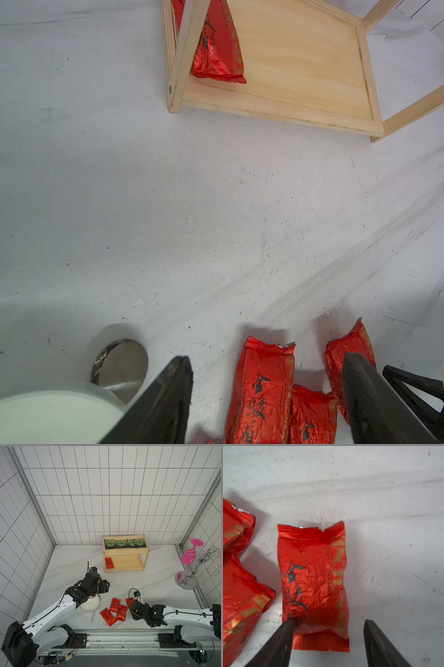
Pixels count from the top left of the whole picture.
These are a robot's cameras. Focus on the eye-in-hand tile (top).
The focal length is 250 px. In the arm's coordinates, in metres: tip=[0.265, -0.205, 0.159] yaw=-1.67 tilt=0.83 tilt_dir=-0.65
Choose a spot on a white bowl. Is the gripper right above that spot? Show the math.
White bowl: pixel (28, 414)
Where the gripper would land: (177, 317)
Error right in the picture ≈ -0.083 m
Error up in the picture ≈ -0.033 m
Picture right, in the arm's axes = (cos(yaw), sin(yaw)) = (cos(-1.67), sin(-1.67)) = (-0.099, -0.995)
Picture up, in the arm's axes = (-sin(yaw), cos(yaw)) = (0.995, -0.099)
Move = error right × picture right + error up × picture up = -0.083 × (-0.099, -0.995) + (-0.033) × (0.995, -0.099) = (-0.025, 0.086) m
Goal = tip + move = (0.265, -0.205) + (-0.025, 0.086) = (0.240, -0.119) m
Distance to move = √((-0.025)² + 0.086²) = 0.090 m
Lined up (within 0.02 m)? 0.090 ≥ 0.02, so no
